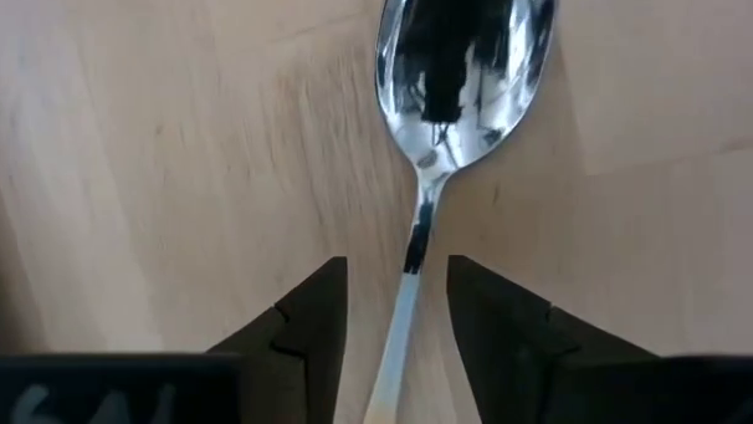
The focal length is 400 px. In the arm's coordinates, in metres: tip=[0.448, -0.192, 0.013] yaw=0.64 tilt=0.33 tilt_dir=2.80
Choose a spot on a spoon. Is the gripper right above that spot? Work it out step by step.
Spoon: pixel (462, 51)
Spot straight below the gripper: (399, 259)
Error right in the picture ≈ 0.016 m
Error up in the picture ≈ 0.055 m
Picture right, in the arm's axes = (cos(yaw), sin(yaw)) = (cos(0.64), sin(0.64)) = (0.802, 0.597)
Picture up, in the arm's axes = (-sin(yaw), cos(yaw)) = (-0.597, 0.802)
Move = error right × picture right + error up × picture up = 0.016 × (0.802, 0.597) + 0.055 × (-0.597, 0.802) = (-0.020, 0.054) m
New position = tip + move = (0.448, -0.192) + (-0.020, 0.054) = (0.428, -0.138) m
Distance to move = √((-0.020)² + 0.054²) = 0.058 m
Lined up (within 0.02 m)? 0.058 ≥ 0.02, so no
